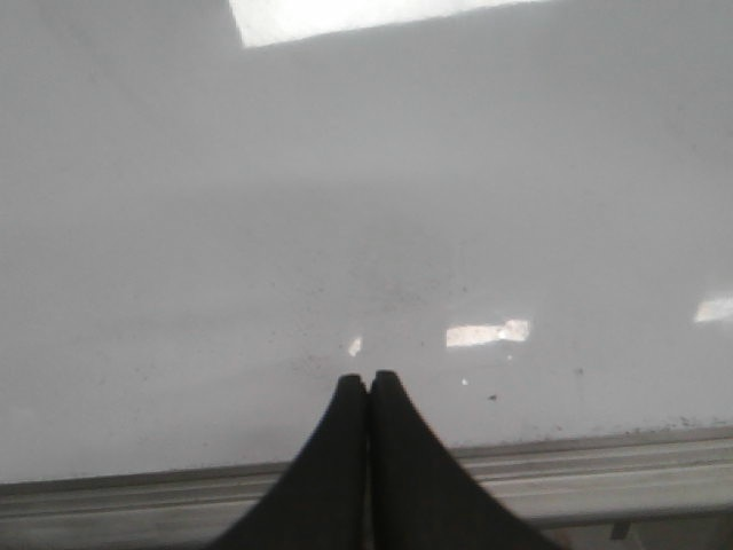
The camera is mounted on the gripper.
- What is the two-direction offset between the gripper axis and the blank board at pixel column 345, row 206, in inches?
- 0.3 inches left / 1.2 inches up
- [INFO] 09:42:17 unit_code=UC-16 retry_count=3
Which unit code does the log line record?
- The log line records the unit code UC-16.
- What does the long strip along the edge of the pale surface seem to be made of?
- Metal, possibly aluminium
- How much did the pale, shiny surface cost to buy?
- Can't tell from the photo
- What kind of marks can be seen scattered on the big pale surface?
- It has small dark specks and faint smudges scattered across it.
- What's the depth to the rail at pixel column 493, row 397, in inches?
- Approx. 6.0 inches
